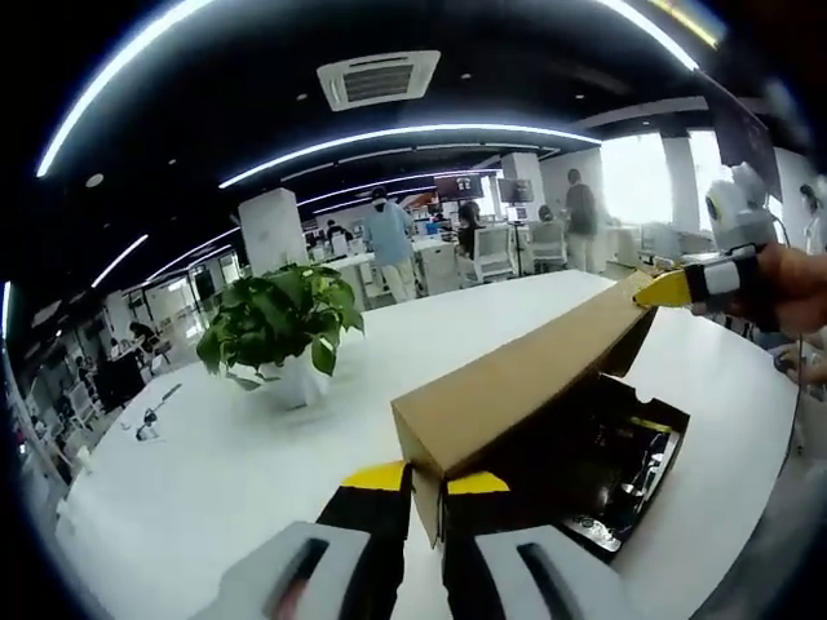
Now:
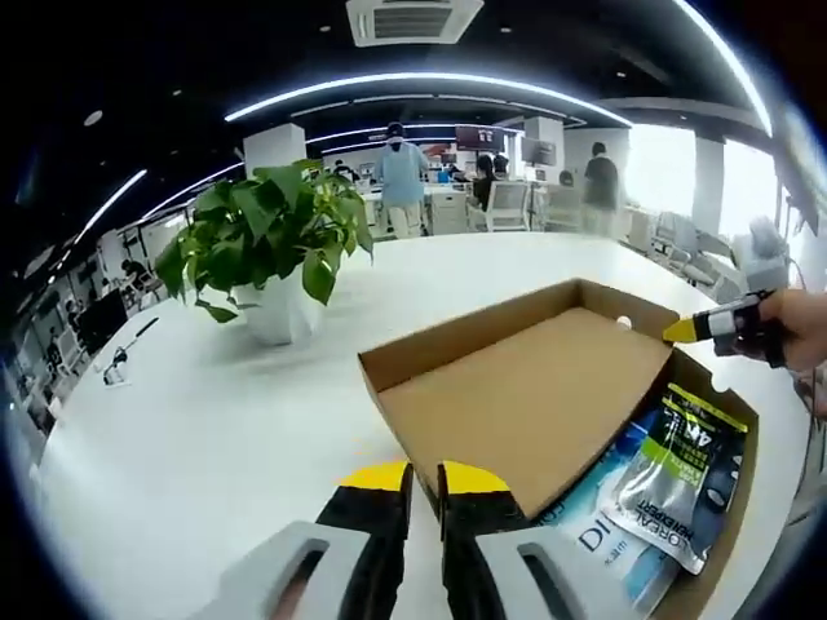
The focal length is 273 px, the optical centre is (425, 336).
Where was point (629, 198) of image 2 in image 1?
[611, 217]
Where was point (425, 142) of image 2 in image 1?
[411, 193]
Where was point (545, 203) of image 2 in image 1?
[530, 240]
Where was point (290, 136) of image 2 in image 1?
[281, 200]
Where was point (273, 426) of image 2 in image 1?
[299, 467]
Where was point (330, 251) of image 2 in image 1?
[329, 333]
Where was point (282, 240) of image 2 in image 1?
[293, 329]
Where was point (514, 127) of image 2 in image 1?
[493, 166]
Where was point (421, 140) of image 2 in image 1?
[407, 191]
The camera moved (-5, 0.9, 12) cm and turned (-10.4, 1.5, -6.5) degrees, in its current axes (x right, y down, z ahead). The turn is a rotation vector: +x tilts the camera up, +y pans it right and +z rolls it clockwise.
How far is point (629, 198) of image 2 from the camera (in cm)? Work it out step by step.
Match in image 1: (611, 217)
Lens distortion: too large to triangulate
Depth ≈ 319.9 cm
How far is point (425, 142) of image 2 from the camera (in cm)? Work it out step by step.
Match in image 1: (411, 193)
Lens distortion: too large to triangulate
Depth ≈ 496.8 cm
